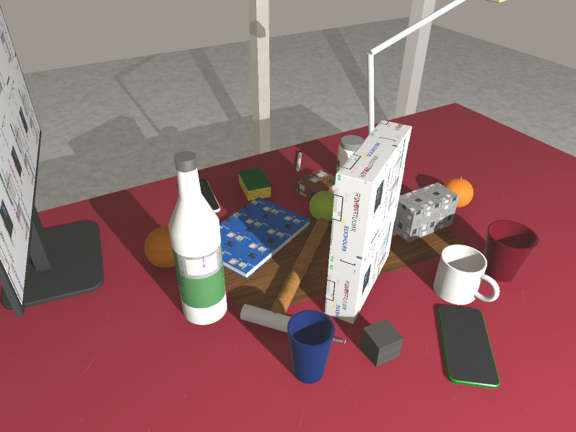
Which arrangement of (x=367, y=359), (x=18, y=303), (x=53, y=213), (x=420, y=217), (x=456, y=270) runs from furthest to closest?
(x=53, y=213) → (x=420, y=217) → (x=456, y=270) → (x=367, y=359) → (x=18, y=303)

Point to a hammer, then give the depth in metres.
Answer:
(289, 288), 0.825 metres

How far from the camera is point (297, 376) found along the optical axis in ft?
2.290

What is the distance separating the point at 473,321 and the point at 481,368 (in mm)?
96

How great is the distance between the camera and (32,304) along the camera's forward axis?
2.673 feet

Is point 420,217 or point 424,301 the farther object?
point 420,217

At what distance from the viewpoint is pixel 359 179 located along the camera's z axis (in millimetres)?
634

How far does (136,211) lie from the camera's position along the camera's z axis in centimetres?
105.2

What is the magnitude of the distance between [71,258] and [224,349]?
14.90 inches

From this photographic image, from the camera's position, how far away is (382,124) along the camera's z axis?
777mm

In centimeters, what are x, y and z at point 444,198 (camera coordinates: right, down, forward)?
(32.5, -3.6, 96.9)

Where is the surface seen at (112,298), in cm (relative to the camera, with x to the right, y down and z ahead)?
(-31.4, 14.8, 83.4)

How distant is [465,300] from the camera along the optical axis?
0.826m

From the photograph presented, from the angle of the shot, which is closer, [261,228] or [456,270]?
[456,270]

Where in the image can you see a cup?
(504, 256)

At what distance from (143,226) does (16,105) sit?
1.079 ft

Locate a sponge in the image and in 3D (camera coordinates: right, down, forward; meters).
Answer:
(254,184), at (-0.078, -0.074, 1.085)

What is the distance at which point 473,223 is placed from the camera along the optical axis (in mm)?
1028

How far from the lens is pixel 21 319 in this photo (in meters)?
0.794

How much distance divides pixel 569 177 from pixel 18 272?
1235mm

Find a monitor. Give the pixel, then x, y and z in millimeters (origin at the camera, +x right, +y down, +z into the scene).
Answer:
(18, 168), at (-432, -76, 750)
